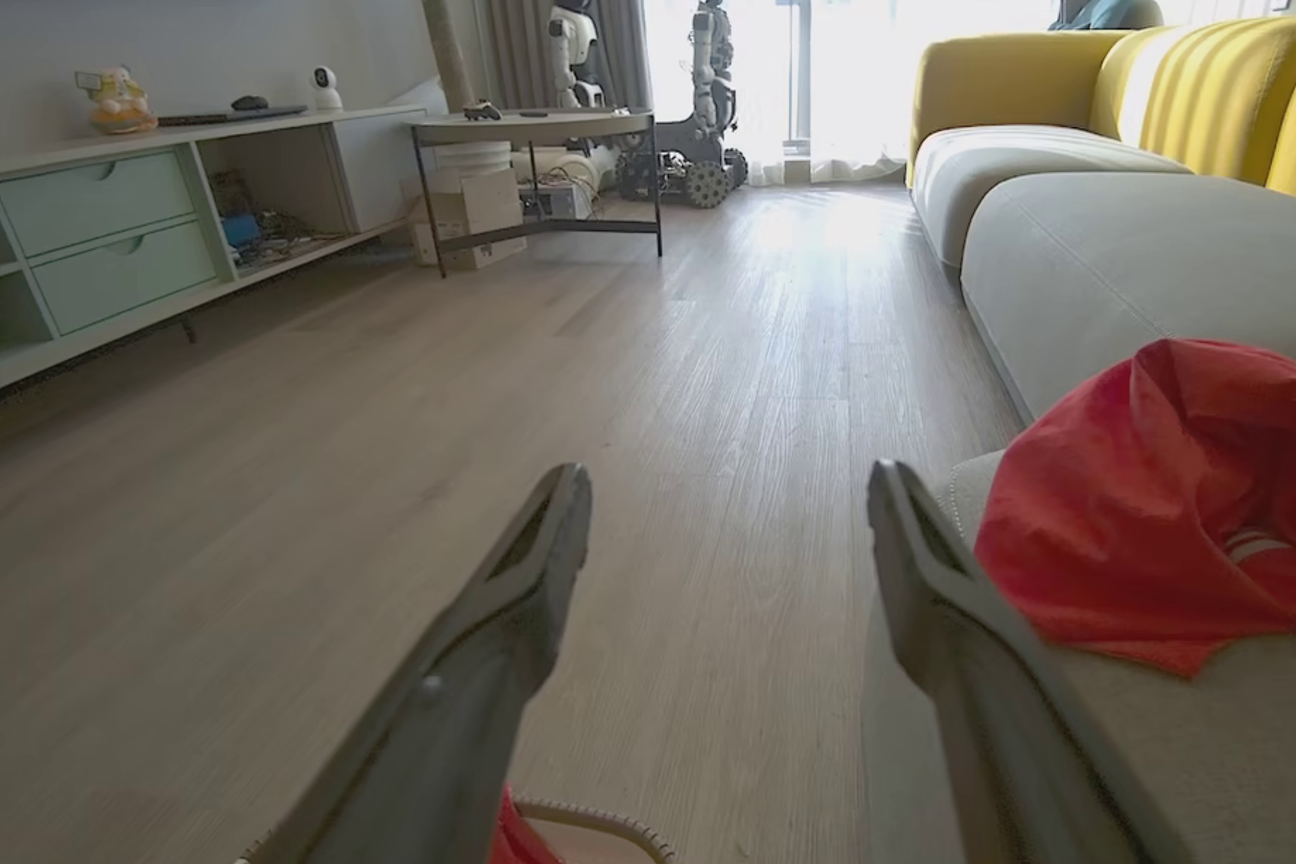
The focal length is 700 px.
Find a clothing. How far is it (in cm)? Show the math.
Location: (1216, 514)
Endpoints: (1217, 650), (1291, 362)
Span in pixels = sqrt((1291 - 1217)^2 + (650 - 362)^2) = 297 px
Real span ≈ 12.3 cm
Depth = focal length * real span / span in pixels = 700 * 12.3 / 297 = 29.0 cm
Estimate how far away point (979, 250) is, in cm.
146.4
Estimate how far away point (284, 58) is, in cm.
225.6
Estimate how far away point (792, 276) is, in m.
2.125
